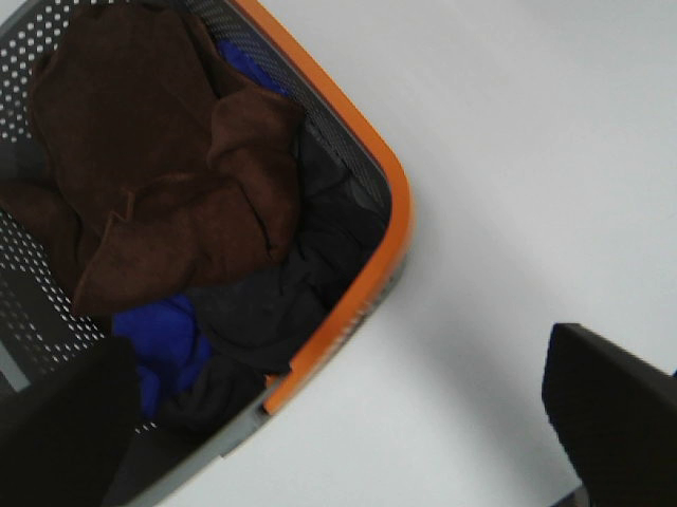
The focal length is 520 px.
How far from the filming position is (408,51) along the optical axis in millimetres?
493

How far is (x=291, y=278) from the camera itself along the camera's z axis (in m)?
0.399

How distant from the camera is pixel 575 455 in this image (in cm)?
10.9

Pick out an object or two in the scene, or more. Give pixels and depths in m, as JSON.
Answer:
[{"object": "towel", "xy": [160, 158], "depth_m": 0.444}, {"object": "blue cloth", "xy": [164, 338], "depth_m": 0.415}]

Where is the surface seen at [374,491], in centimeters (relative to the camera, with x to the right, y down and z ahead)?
(3.1, 21.0, 42.3)

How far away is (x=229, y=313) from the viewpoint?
1.353 ft

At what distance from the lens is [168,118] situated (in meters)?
0.450

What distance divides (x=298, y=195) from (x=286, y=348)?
0.389ft

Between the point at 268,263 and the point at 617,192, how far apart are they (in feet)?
0.947

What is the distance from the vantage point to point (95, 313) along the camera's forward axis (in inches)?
16.38

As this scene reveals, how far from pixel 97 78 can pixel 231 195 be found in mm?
170

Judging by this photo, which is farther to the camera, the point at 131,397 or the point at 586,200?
the point at 586,200

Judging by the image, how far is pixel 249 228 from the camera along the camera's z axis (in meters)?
0.407

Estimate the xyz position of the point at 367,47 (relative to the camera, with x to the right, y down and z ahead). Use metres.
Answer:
(0.030, -0.176, 0.503)

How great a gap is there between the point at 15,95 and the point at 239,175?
0.224 metres

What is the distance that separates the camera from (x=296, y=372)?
261 millimetres

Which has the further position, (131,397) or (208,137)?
(208,137)

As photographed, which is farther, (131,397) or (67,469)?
(131,397)
